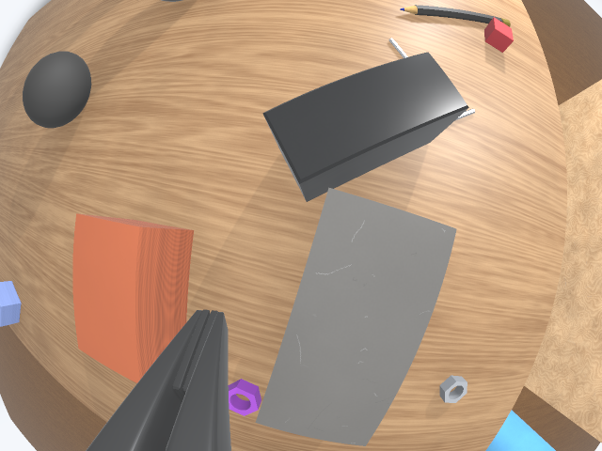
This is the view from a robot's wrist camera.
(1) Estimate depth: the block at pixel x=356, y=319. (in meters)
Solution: 0.080 meters
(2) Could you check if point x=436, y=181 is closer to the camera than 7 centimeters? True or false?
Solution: false
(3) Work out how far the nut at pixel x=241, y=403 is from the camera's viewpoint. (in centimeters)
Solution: 12.2 centimeters
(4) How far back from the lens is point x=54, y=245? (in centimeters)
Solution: 14.3 centimeters
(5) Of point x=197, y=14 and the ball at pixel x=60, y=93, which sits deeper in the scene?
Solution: point x=197, y=14
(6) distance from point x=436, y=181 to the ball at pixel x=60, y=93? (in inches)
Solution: 10.3 inches
